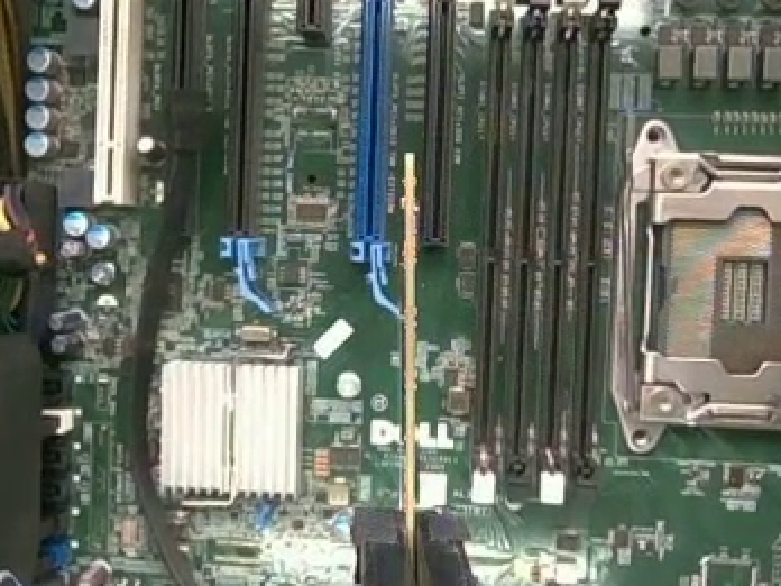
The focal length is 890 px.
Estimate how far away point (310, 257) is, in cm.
28.5
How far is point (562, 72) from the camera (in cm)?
27.4
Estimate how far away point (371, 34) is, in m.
0.276
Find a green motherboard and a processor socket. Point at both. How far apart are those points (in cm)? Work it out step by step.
Green motherboard: at (775, 535), depth ~ 27.5 cm
Processor socket: at (743, 272), depth ~ 27.1 cm
Offset in the image plane ~ 8.3 cm
Depth offset = 27.5 - 27.1 = 0.4 cm
Distance = sqrt(offset in the image plane**2 + depth offset**2) = sqrt(8.3**2 + 0.4**2) = 8.3 cm
